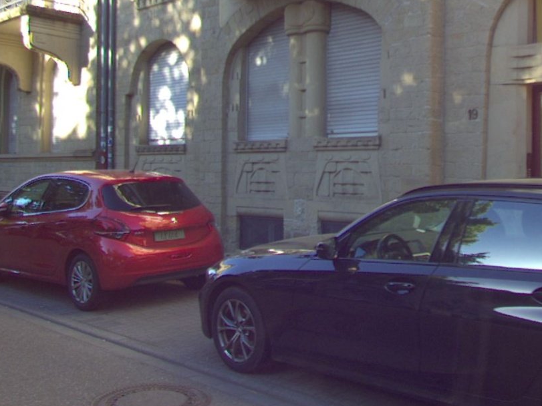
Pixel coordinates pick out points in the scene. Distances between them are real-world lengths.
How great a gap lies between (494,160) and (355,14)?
2905mm

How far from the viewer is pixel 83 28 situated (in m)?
14.1

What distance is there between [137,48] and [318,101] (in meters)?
5.23

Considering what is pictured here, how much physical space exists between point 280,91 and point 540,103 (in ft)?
13.5

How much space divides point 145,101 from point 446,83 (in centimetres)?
715

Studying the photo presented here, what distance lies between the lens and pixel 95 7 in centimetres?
1384

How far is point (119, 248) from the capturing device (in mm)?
7132

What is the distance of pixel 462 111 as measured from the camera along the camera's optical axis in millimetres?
7937

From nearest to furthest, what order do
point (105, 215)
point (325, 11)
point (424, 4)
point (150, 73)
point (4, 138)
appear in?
point (105, 215)
point (424, 4)
point (325, 11)
point (150, 73)
point (4, 138)

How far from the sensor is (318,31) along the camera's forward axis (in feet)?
30.9

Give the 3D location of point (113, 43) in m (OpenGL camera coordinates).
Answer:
(-3.19, 3.17, -13.81)

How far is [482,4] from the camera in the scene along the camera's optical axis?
7.70 metres

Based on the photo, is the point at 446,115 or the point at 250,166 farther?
the point at 250,166

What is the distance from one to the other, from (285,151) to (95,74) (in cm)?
565

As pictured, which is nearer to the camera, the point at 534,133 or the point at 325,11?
the point at 534,133

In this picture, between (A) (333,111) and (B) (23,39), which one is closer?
(A) (333,111)

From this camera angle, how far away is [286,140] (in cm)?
1006

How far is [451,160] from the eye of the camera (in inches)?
319

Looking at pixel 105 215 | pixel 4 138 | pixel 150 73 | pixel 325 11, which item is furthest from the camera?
pixel 4 138

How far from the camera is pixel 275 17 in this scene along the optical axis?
1011 centimetres

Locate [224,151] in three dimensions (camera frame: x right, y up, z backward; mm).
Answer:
(-728, 818, -10925)

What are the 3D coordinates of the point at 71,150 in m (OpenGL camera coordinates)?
(-4.19, 1.10, -14.60)

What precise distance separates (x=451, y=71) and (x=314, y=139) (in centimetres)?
231
